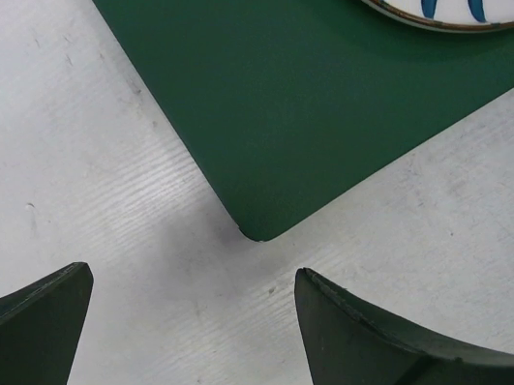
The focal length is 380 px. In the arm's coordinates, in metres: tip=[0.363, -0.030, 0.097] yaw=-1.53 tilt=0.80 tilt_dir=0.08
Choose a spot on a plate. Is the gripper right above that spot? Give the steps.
Plate: at (456, 14)
Where the gripper would land: (203, 247)
Error right in the picture ≈ 0.135 m
Error up in the picture ≈ 0.131 m
Picture right, in the arm's axes = (cos(yaw), sin(yaw)) = (cos(-1.53), sin(-1.53)) = (0.041, -0.999)
Picture up, in the arm's axes = (-sin(yaw), cos(yaw)) = (0.999, 0.041)
Move = error right · picture right + error up · picture up = 0.135 · (0.041, -0.999) + 0.131 · (0.999, 0.041) = (0.136, -0.129) m
Target = tip + move = (0.363, -0.030) + (0.136, -0.129) = (0.499, -0.159) m
Distance to move = √(0.136² + (-0.129)²) = 0.187 m
Lined up (within 0.02 m)? 0.187 ≥ 0.02, so no
